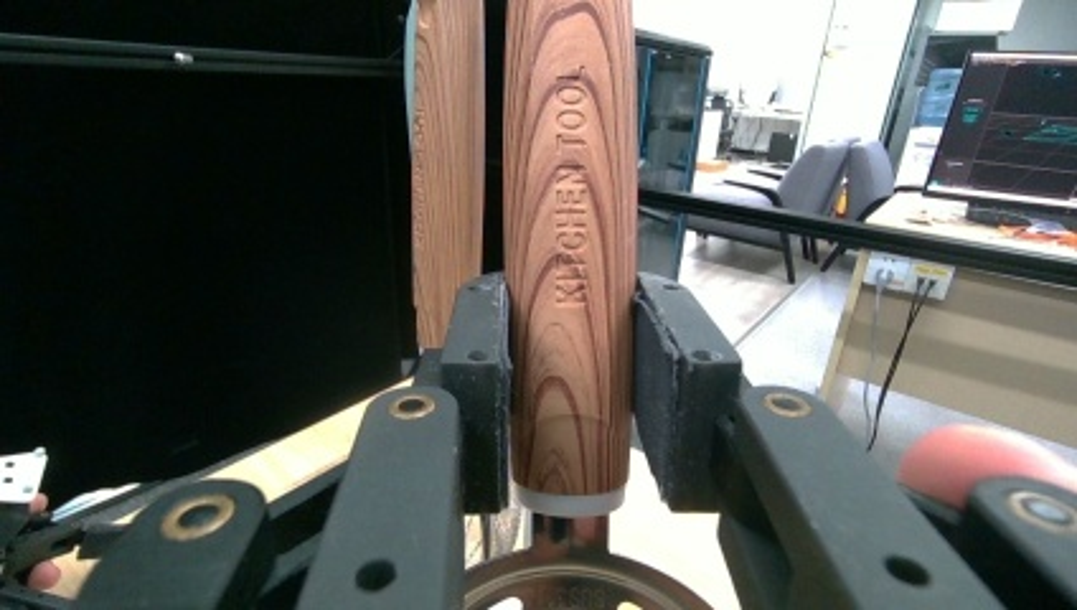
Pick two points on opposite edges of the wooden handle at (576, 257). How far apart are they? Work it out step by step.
Real size ≈ 2.2 cm
Edges: (506, 257), (633, 257)
Size in pixels = 633 − 506 = 127 px
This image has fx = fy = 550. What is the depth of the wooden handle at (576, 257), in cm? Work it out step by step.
Depth = focal length × real size ÷ size in pixels = 550 × 2.2 ÷ 127 = 9.5 cm
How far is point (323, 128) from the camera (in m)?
1.166
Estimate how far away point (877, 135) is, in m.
3.682
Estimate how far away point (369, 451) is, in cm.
6.3
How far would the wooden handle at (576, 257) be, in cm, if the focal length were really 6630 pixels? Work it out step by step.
Depth = focal length × real size ÷ size in pixels = 6630 × 2.2 ÷ 127 = 114.9 cm
